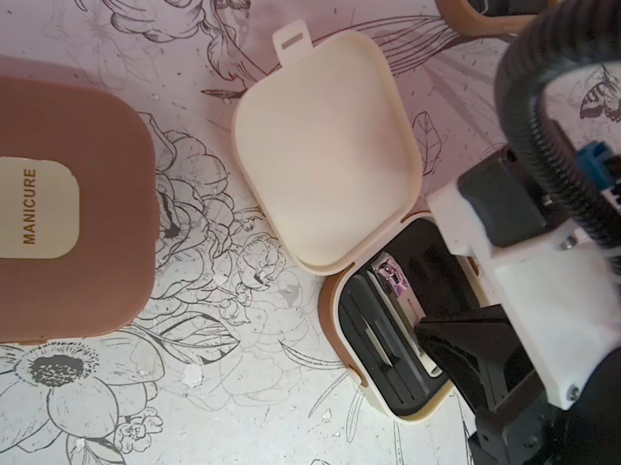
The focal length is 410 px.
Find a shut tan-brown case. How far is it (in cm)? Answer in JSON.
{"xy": [7, 210], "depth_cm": 17.8}
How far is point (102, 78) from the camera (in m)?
0.216
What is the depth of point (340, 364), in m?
0.263
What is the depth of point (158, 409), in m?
0.223
